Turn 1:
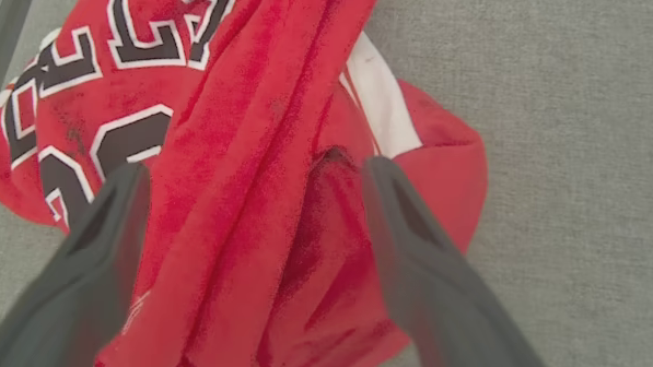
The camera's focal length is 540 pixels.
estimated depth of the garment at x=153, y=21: 19.4 cm
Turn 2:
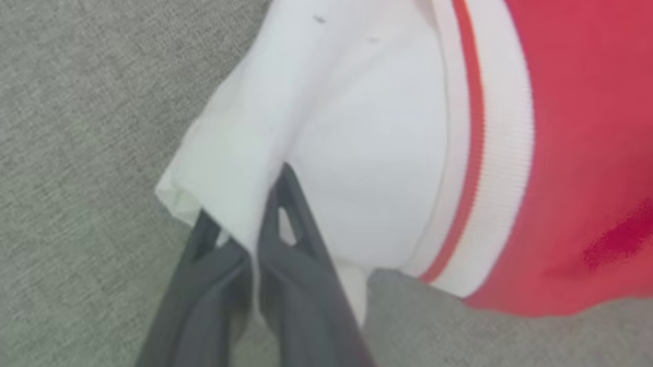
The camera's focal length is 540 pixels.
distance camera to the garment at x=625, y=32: 15.4 cm
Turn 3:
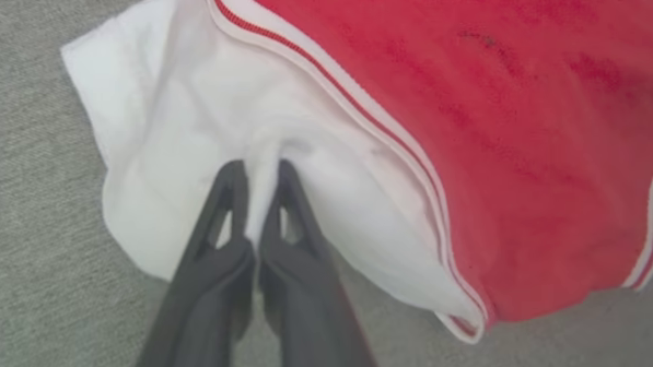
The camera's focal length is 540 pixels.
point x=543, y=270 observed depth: 19.2 cm
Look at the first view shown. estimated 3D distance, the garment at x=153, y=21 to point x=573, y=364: 20.4 cm
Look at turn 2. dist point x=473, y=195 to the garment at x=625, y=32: 7.3 cm
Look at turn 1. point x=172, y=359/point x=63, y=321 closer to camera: point x=63, y=321
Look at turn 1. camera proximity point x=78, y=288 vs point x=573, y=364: point x=78, y=288
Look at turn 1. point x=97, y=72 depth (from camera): 20.2 cm
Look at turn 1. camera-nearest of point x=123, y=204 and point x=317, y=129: point x=123, y=204
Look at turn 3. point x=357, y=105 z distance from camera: 18.3 cm
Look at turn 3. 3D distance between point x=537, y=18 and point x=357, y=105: 8.5 cm
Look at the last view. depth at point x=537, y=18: 21.0 cm
